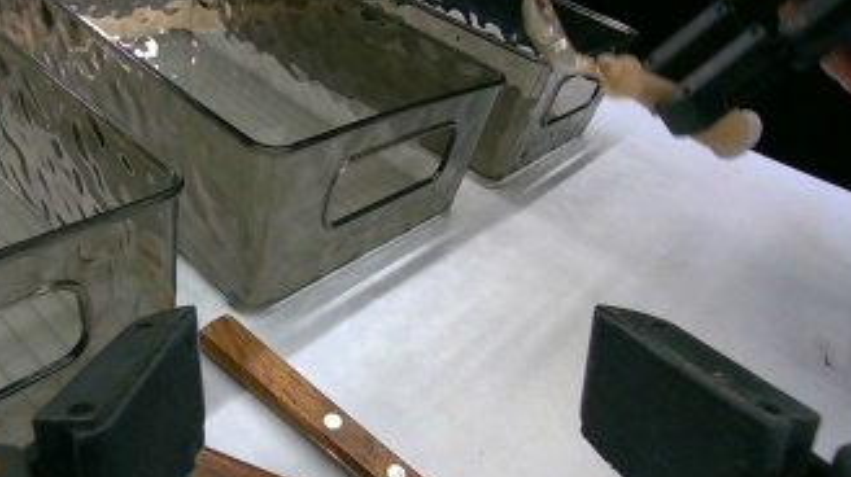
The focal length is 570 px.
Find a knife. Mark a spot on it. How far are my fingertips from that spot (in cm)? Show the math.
Where the fingertips would meet: at (398, 338), depth ≈ 11.4 cm
Knife: at (234, 346), depth ≈ 20.3 cm
Forward = object depth − fingertip depth = 20.3 − 11.4 = 8.9 cm
Right of the fingertips ≈ -5.1 cm
Down from the fingertips ≈ 0.9 cm
Straight-line distance = √(forward² + right² + down²) = √(8.9² + (-5.1)² + 0.9²) = 10.3 cm
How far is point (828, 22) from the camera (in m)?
0.185
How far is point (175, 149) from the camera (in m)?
0.207
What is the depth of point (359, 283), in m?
0.255
